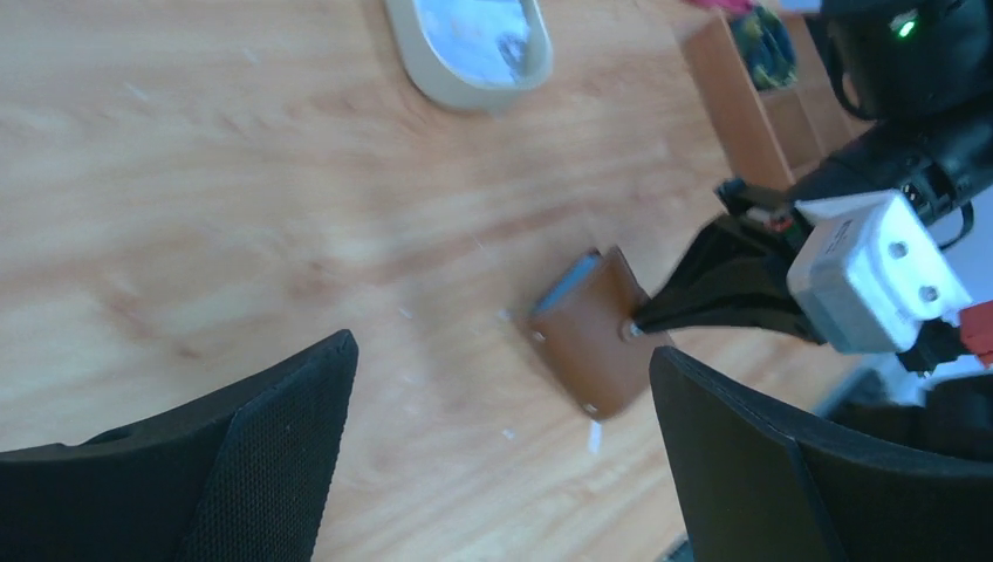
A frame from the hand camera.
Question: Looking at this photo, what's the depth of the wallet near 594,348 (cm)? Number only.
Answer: 32.9

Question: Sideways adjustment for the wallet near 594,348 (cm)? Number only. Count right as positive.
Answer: 5.6

